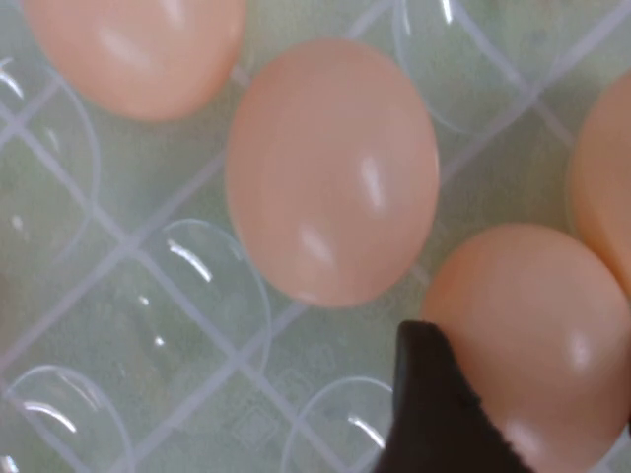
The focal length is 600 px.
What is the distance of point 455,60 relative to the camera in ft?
0.500

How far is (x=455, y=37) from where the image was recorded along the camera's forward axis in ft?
0.500

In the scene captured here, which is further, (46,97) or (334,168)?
(46,97)

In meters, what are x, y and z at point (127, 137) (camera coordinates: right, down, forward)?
(-0.051, -0.028, 0.160)

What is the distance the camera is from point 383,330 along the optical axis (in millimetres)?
159

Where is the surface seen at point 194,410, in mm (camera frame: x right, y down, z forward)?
(-33, 45, 163)

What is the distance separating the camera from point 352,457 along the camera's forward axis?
16.0 cm

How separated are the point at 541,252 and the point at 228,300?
83 mm

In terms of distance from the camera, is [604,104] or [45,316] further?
[45,316]

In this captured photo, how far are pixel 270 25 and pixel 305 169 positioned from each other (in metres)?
0.053

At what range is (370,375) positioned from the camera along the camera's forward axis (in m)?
0.159

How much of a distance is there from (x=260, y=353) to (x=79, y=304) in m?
0.051

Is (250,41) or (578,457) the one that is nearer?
(578,457)

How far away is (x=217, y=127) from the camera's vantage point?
0.520 feet

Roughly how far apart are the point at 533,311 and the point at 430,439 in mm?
47

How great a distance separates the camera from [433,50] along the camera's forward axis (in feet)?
0.501

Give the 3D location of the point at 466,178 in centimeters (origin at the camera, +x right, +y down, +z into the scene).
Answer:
(3.8, -1.6, 15.3)

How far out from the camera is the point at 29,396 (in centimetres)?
16.5

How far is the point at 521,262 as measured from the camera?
11.4cm

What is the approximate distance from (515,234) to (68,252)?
0.115 m
